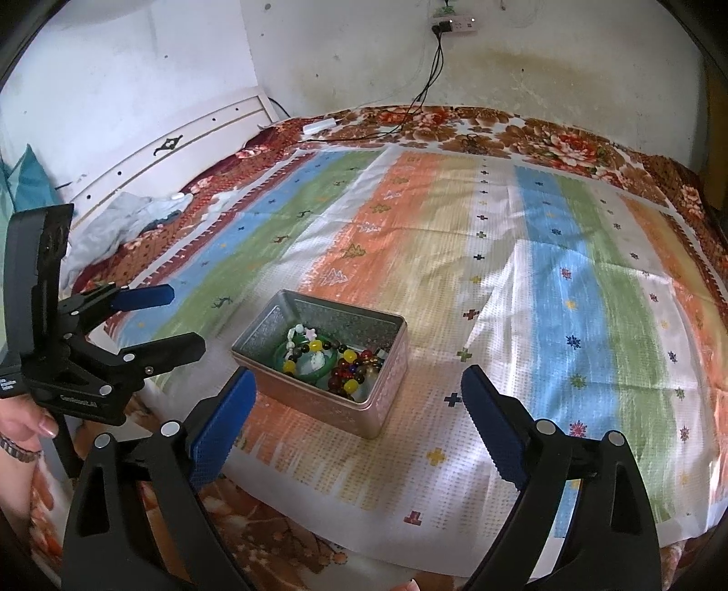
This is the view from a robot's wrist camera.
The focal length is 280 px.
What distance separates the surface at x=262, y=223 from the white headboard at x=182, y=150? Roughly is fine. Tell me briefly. approx 723 millimetres
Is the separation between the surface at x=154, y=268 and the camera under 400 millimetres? Nope.
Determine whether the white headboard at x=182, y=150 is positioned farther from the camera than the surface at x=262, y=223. Yep.
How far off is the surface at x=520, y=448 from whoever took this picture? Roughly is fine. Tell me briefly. Roughly 63 millimetres from the viewpoint.
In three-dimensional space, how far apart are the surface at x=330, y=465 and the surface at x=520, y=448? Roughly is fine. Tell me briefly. Looks like 191 millimetres.
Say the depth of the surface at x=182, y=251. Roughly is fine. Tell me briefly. It's 520 millimetres away.
